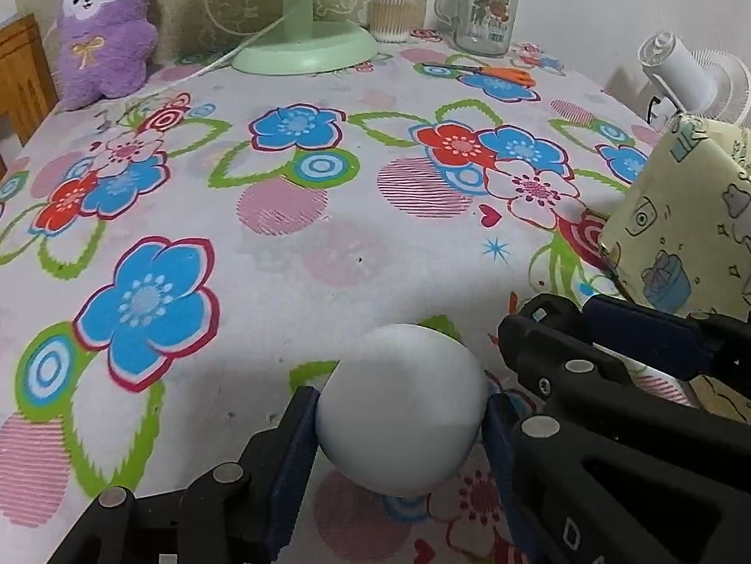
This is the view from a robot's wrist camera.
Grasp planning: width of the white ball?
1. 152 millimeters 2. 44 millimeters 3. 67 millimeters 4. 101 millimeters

2.

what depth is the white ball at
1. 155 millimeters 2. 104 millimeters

2.

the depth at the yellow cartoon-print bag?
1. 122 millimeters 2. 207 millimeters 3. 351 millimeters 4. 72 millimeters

1.

